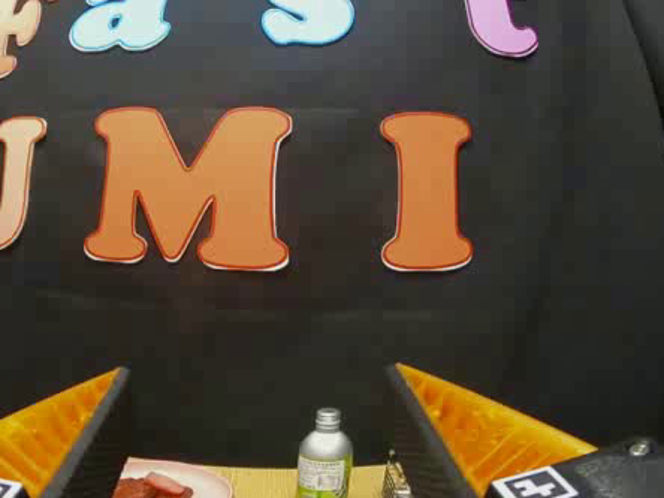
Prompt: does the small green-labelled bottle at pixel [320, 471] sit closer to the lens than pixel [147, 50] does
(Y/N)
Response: Y

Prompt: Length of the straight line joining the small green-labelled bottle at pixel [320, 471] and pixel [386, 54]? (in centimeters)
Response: 83.0

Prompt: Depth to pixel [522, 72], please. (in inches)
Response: 35.8

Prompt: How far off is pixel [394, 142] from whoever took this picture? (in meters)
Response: 0.863

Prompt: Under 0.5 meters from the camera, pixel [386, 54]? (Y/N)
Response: N

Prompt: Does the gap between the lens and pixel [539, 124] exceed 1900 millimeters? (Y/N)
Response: N

